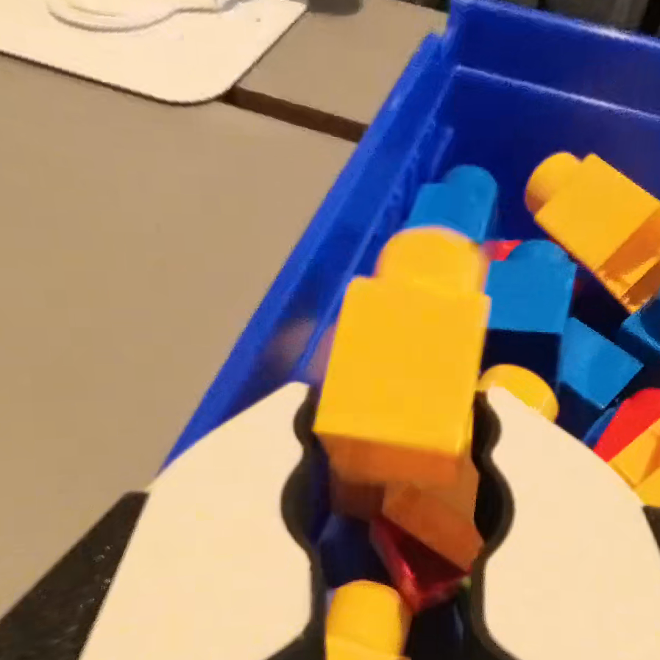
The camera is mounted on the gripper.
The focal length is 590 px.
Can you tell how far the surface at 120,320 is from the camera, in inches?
Looks like 11.2 inches.
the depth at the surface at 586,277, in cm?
Depth: 23.0 centimetres.
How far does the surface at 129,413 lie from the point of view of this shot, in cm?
25.1 centimetres.
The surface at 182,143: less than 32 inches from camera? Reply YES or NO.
YES
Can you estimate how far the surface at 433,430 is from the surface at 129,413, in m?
I get 0.173 metres.
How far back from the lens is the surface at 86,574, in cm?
7.7 centimetres, roughly.
